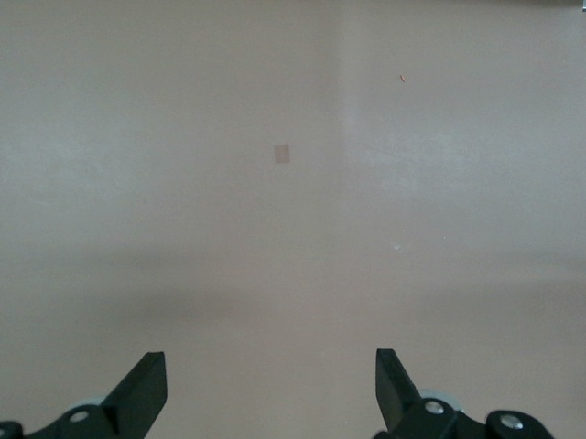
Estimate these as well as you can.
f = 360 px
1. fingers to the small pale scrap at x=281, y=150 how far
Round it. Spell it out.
Forty-five centimetres.
